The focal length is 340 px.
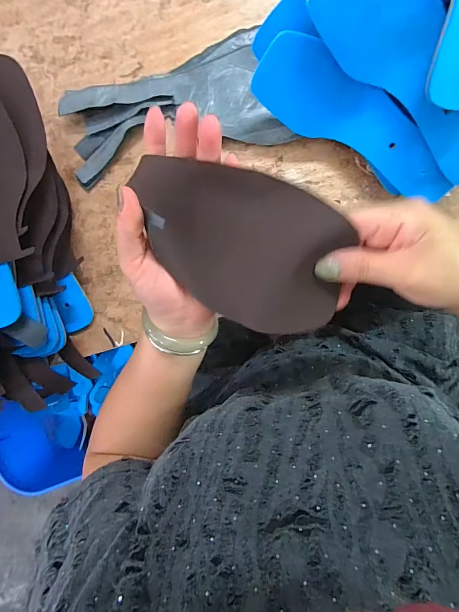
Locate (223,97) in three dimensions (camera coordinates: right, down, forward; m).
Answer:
(-0.008, -0.253, 0.408)

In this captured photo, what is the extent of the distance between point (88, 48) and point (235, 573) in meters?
0.589

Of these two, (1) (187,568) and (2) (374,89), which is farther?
(2) (374,89)

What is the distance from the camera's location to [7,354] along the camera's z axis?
1.242 feet

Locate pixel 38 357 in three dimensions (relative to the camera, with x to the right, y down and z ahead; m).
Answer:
(-0.230, 0.062, 0.405)

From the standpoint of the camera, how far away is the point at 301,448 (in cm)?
26.5

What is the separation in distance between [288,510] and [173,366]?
0.498 feet

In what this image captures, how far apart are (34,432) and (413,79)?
128.4 centimetres

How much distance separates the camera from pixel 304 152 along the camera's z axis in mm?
413

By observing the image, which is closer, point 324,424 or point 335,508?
point 335,508

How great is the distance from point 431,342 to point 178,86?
490mm

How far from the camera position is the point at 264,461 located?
0.258 metres

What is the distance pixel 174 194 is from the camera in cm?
26.1

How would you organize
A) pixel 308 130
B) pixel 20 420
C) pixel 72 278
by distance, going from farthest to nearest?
pixel 20 420
pixel 72 278
pixel 308 130

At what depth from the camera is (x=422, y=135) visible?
1.112 ft

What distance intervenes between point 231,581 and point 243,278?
18.4 centimetres

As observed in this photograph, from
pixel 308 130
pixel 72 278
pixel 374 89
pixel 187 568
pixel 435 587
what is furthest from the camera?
pixel 72 278

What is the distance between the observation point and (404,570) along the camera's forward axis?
18.1cm

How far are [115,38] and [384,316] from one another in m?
0.541

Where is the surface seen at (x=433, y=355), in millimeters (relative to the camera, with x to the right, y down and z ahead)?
(293, 72, 485)

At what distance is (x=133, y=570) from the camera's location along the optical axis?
20.2 cm

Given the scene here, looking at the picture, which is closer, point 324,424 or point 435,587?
point 435,587

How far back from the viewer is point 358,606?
0.165 metres
